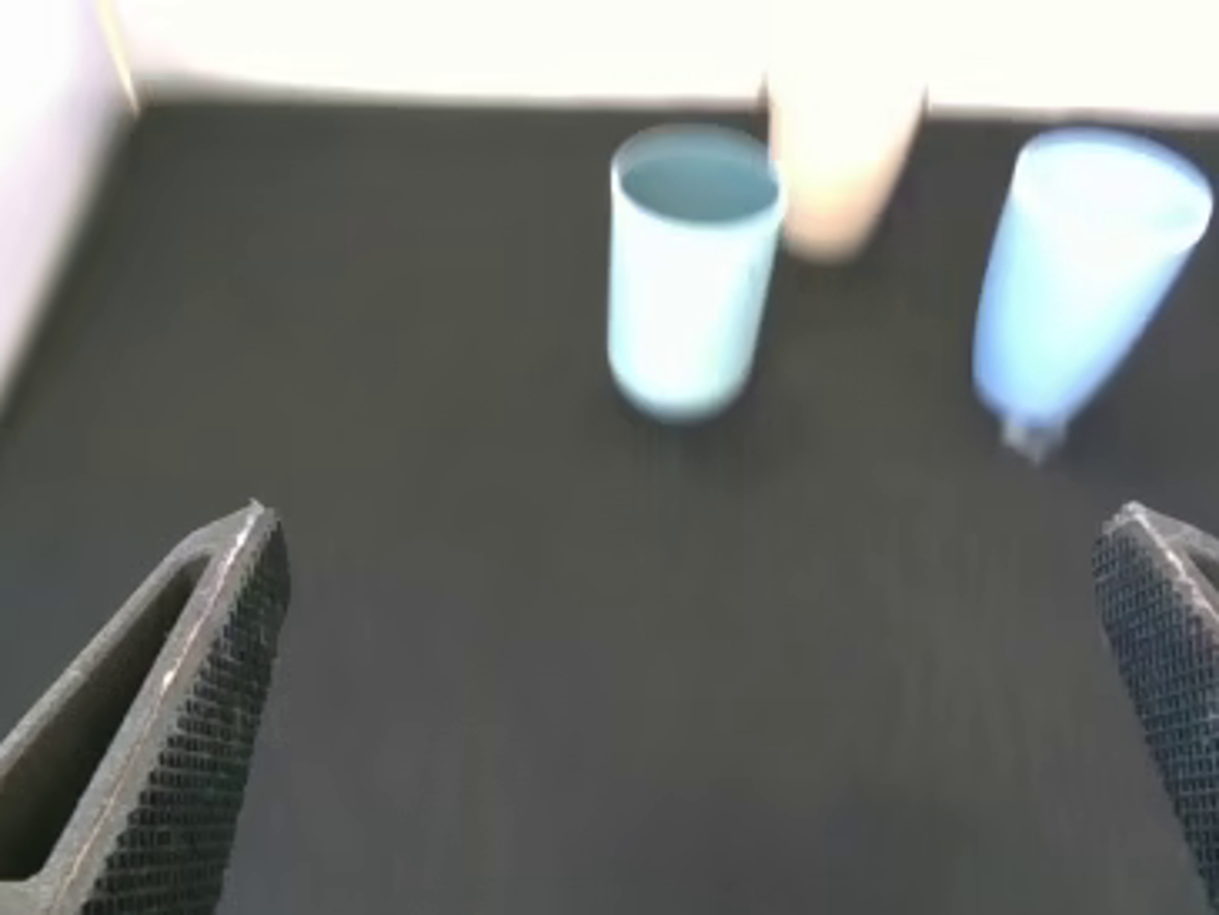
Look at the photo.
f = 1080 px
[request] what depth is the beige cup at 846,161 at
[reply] Along the camera's viewing axis, the beige cup at 846,161 is 53.2 centimetres out.
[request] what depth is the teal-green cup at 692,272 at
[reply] Along the camera's viewing axis, the teal-green cup at 692,272 is 43.6 centimetres out.
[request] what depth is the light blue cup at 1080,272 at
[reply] Along the camera's viewing axis, the light blue cup at 1080,272 is 42.5 centimetres out.
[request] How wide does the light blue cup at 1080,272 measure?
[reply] The light blue cup at 1080,272 measures 6.9 centimetres across.
